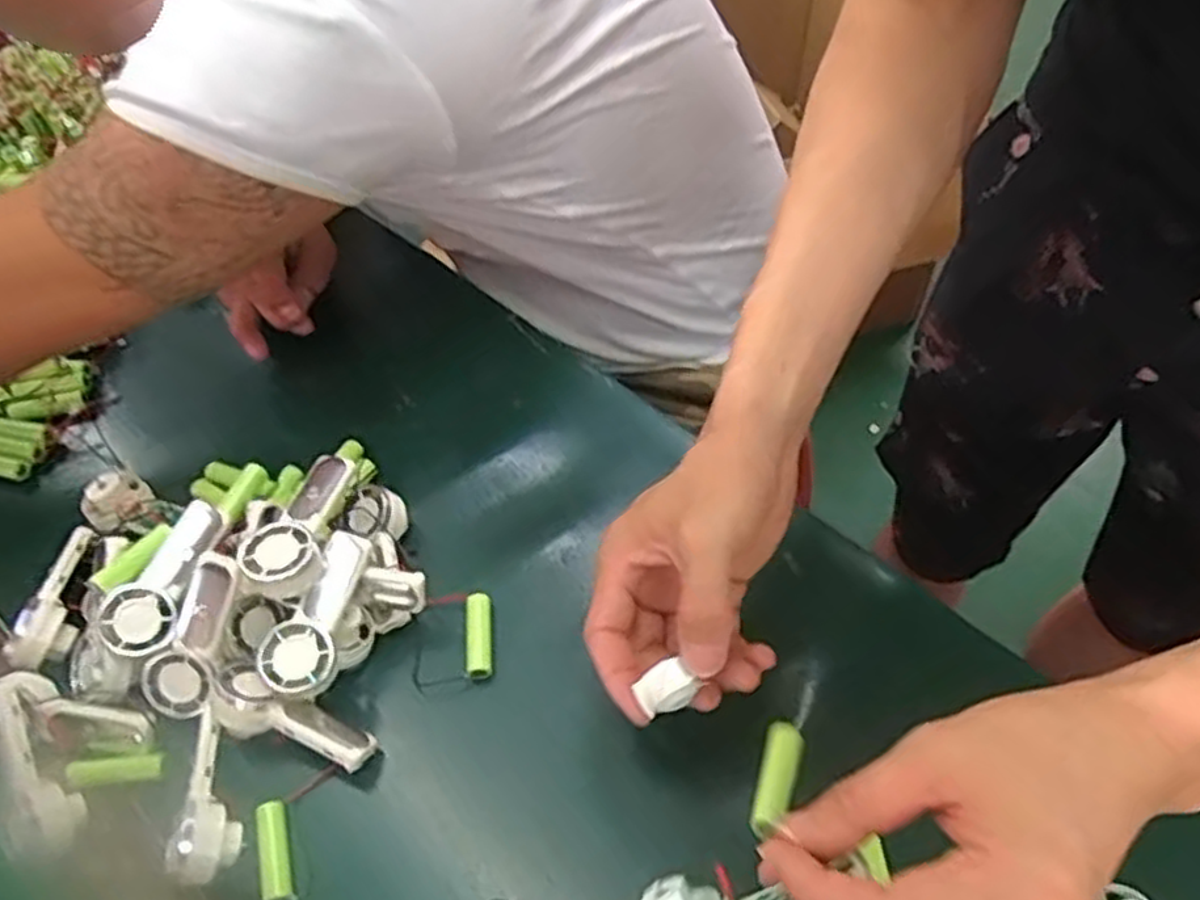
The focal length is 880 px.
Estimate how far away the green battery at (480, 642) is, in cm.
52.2
